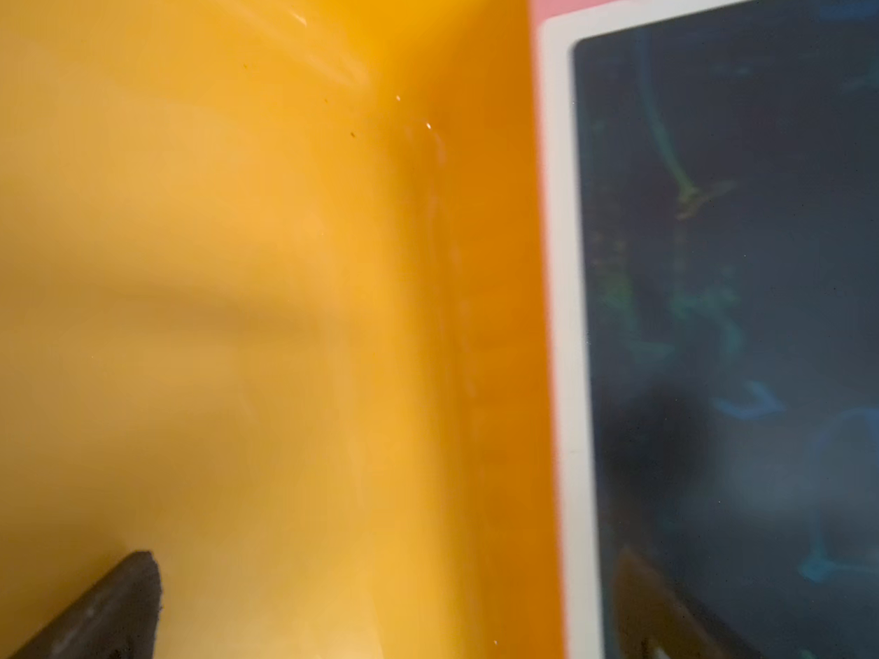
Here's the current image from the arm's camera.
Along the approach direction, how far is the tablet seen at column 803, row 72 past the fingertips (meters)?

0.07 meters

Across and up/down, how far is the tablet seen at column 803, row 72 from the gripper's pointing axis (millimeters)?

Right 103 millimeters / up 86 millimeters

